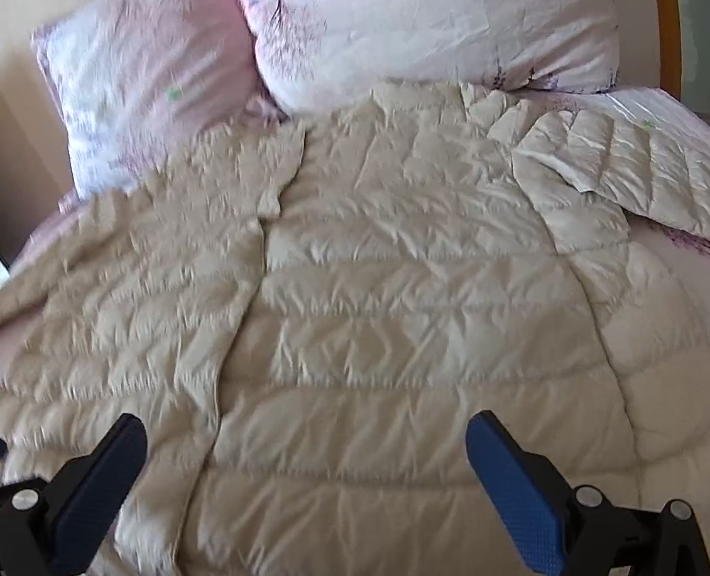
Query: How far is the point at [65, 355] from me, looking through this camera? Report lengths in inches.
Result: 9.9 inches
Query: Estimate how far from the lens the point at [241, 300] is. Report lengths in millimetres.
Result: 228 millimetres
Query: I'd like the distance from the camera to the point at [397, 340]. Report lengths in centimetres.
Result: 18.9 centimetres
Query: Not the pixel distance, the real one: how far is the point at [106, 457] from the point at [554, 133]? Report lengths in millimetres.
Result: 399 millimetres
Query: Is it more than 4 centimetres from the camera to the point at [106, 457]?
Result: yes
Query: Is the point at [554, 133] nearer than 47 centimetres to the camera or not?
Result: yes
